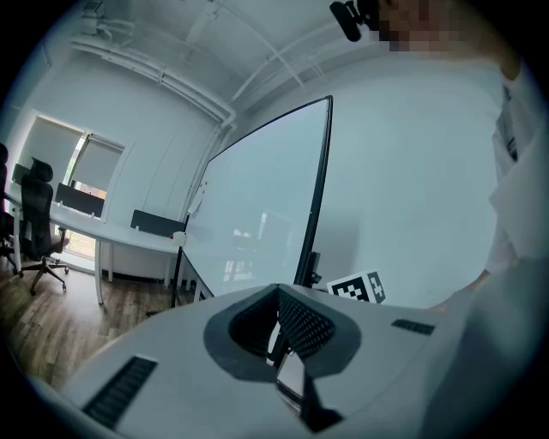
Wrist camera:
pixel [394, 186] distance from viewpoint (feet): 1.8
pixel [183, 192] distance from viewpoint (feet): 5.3
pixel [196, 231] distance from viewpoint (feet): 2.7
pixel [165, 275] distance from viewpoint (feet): 4.9
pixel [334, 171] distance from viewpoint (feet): 2.6
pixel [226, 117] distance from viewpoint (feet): 5.6
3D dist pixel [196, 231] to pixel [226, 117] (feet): 6.5
